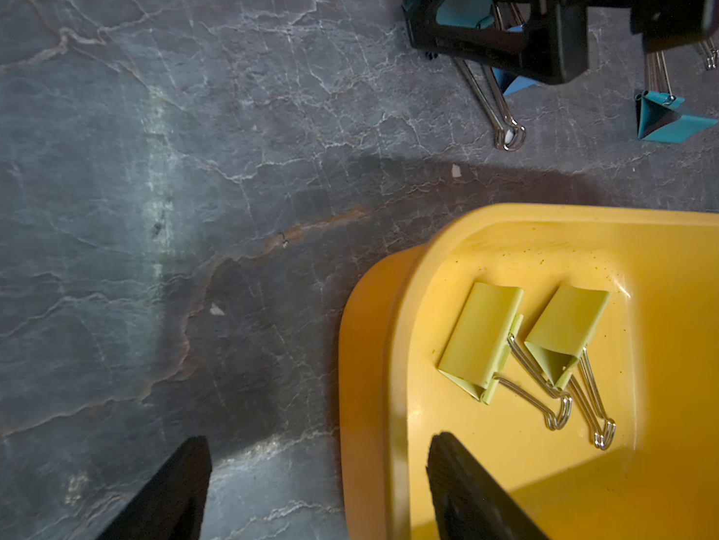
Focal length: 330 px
Question: Guess how far the surface at (14, 165) is from the lens.
a. 4.0 cm
b. 6.3 cm
c. 10.0 cm
Answer: c

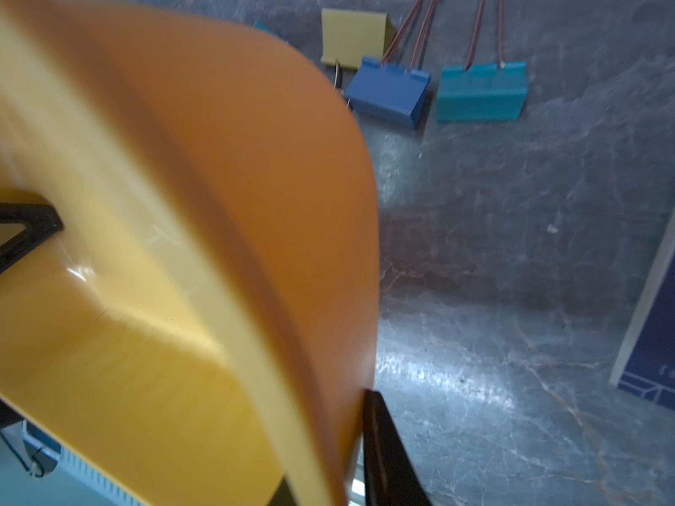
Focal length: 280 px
Question: Guess how far the surface at (545, 423) is from the lens.
a. 9.8 cm
b. 5.4 cm
c. 17.5 cm
Answer: c

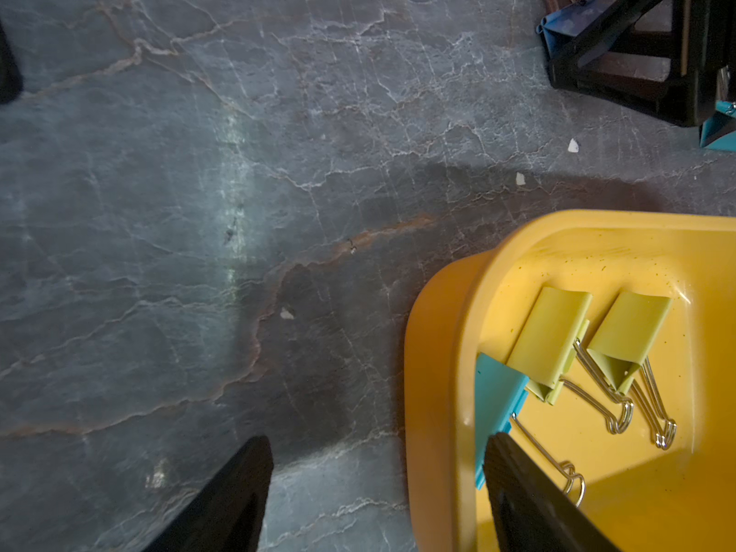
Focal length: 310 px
Question: Guess how far the surface at (585, 482) is from the lens.
a. 11.1 cm
b. 17.8 cm
Answer: b

